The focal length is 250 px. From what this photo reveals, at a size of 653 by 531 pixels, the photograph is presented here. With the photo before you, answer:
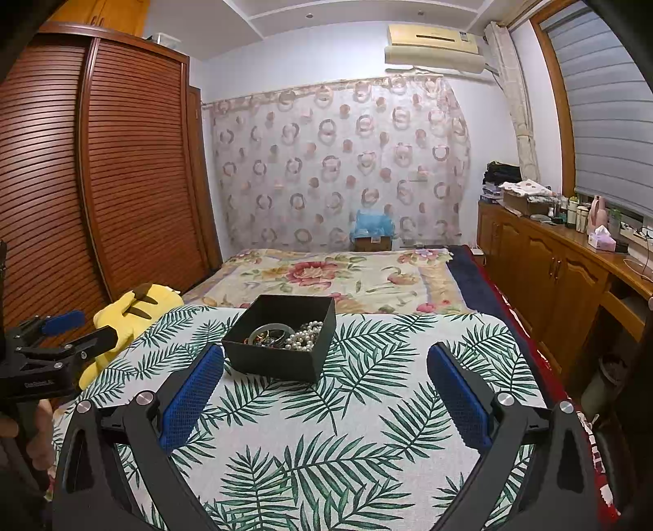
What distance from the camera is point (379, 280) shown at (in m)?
1.188

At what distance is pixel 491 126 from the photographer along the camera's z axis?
1.559 m

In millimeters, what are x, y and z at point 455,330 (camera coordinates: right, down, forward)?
(207, 86, 355)

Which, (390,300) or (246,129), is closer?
(390,300)

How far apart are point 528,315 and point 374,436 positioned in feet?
5.077

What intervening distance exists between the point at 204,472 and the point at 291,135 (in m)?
2.257

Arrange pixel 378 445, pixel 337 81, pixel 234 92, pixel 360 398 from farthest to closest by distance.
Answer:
pixel 234 92, pixel 337 81, pixel 360 398, pixel 378 445

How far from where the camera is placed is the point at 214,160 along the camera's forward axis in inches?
82.10

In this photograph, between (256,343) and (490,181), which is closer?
(256,343)

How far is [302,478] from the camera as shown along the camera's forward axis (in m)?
0.182

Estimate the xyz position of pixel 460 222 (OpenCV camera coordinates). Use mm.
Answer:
(1215, -476, 1993)

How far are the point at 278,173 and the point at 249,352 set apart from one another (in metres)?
2.064

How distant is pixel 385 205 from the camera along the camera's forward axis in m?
2.081

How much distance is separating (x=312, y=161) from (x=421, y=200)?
3.245ft

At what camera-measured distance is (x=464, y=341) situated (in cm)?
32.8

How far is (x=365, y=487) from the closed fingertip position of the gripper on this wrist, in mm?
165

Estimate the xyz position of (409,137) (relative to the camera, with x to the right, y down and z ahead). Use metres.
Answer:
(0.705, -1.154, 1.789)

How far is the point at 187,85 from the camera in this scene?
1021 mm

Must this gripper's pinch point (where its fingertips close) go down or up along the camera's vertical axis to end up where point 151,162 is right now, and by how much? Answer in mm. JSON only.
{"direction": "up", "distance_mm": 584}

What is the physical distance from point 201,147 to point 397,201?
1.857 m

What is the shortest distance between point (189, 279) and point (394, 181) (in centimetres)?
173.1

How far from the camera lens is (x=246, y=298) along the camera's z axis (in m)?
1.107

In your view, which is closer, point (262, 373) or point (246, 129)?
point (262, 373)

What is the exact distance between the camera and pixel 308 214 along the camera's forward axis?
7.197 ft

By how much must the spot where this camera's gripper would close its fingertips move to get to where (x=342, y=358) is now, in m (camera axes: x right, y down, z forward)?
(0.023, 0.079, 0.210)

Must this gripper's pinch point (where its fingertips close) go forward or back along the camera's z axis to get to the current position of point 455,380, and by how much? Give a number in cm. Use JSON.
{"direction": "back", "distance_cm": 5.0}

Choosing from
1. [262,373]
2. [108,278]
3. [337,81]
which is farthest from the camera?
[337,81]
